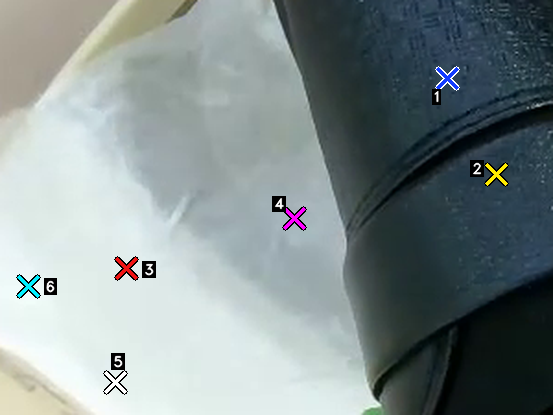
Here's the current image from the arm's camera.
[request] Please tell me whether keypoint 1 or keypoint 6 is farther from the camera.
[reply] Keypoint 6.
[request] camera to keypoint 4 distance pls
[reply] About 22.7 centimeters.
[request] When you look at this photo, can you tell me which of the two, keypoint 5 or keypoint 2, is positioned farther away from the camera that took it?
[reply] Keypoint 5.
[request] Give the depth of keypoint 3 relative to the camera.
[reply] About 25.0 centimeters.
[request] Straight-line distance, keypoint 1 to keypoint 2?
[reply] About 1.7 centimeters.
